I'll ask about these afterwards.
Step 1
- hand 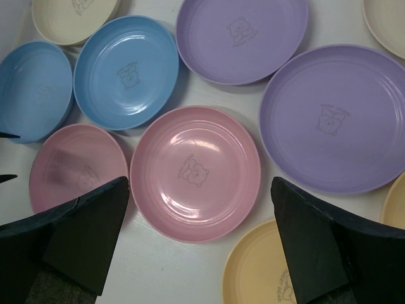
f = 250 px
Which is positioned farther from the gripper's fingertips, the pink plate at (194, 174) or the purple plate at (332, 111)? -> The purple plate
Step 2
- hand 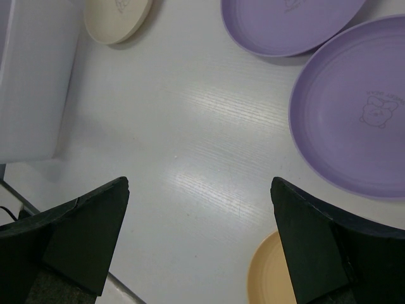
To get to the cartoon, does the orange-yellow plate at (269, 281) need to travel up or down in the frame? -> Up
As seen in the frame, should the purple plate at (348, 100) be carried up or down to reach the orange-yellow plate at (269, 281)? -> Down
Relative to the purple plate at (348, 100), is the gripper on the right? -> Nope
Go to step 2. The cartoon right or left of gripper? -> Right
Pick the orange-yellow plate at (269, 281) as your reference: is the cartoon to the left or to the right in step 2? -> Right
